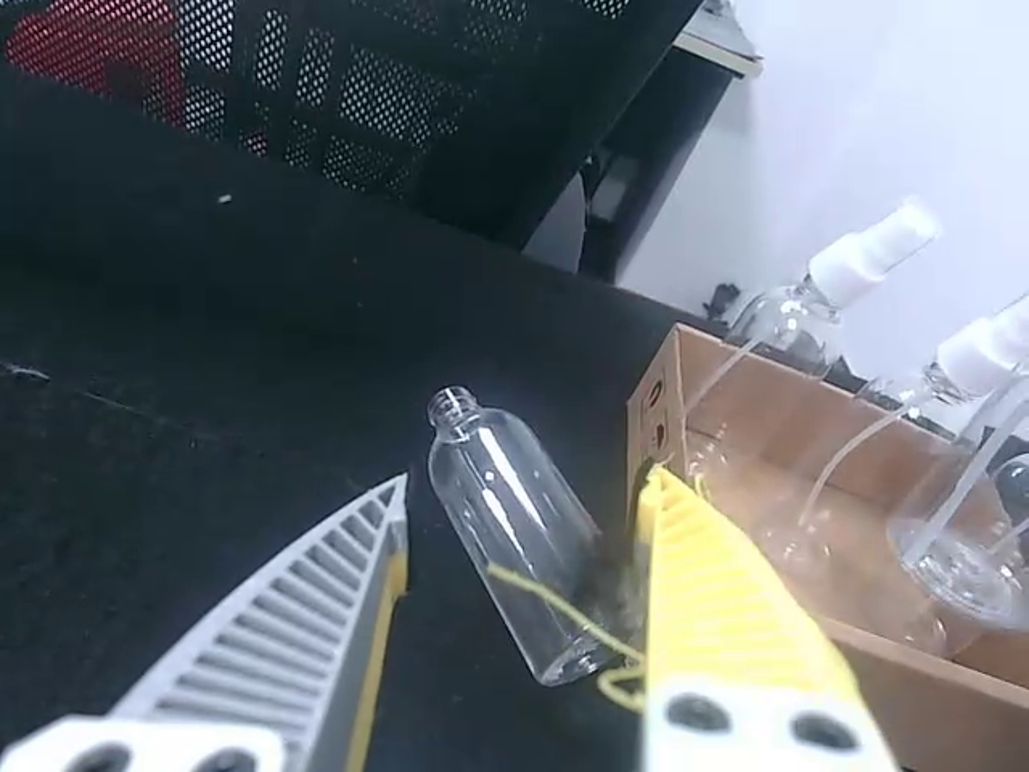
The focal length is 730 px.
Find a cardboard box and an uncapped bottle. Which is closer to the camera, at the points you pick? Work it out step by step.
Cardboard box: at (660, 428), depth ≈ 30.0 cm
Uncapped bottle: at (516, 547), depth ≈ 22.8 cm
Compare the depths: 22.8 < 30.0
Closer to the camera: uncapped bottle
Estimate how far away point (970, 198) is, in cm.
114.5
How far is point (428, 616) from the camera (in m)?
0.239
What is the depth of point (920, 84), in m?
1.345
